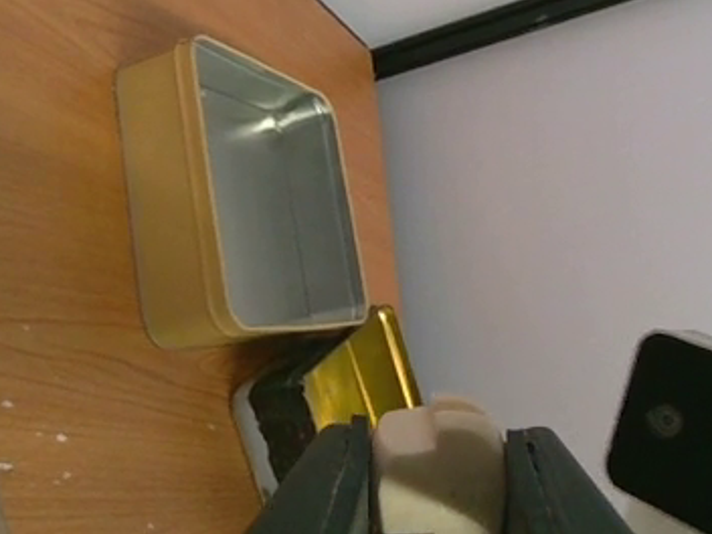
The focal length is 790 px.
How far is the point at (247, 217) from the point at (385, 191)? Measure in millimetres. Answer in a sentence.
The distance separating the point at (247, 217) and the point at (385, 191) is roughly 281 millimetres.
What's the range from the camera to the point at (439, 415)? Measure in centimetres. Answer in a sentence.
The camera is separated from the point at (439, 415) by 9 centimetres.
